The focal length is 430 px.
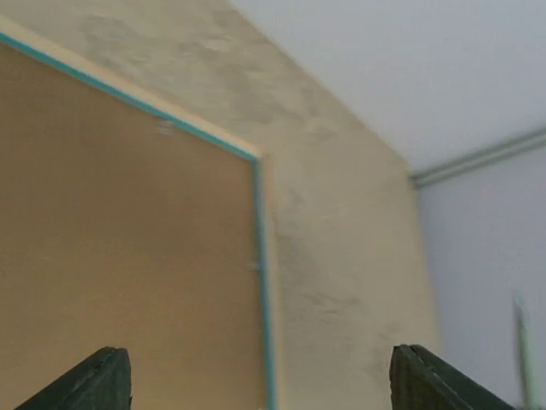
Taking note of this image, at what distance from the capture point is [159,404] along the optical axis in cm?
28.3

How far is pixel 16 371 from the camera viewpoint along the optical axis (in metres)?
0.224

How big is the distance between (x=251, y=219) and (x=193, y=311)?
120 mm

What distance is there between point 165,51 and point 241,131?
11.2cm

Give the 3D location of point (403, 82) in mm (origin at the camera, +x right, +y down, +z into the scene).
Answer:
(200, -188, 667)

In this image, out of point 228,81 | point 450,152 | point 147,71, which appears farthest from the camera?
point 450,152

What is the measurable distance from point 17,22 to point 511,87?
2.214 feet

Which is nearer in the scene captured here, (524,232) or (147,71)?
(147,71)

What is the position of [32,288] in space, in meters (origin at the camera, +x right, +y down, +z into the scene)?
(-0.142, 0.049, 0.243)

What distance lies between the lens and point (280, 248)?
455 millimetres

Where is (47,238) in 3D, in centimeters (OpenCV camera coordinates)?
(-14.1, 2.1, 25.9)

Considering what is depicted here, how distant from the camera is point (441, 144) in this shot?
32.22 inches

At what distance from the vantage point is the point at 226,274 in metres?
0.370

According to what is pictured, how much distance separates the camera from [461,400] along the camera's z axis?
66 mm

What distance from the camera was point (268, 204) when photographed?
446 mm

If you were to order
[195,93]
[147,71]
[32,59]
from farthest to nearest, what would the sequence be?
1. [195,93]
2. [147,71]
3. [32,59]

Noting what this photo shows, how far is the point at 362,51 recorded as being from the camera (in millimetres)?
612

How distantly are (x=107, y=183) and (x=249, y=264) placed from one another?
0.152 metres

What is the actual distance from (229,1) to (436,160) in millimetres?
534

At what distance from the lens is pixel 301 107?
59.2cm

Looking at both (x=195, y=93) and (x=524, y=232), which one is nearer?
(x=195, y=93)

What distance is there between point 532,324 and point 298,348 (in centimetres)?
47.2

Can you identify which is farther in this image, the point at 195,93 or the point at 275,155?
the point at 275,155
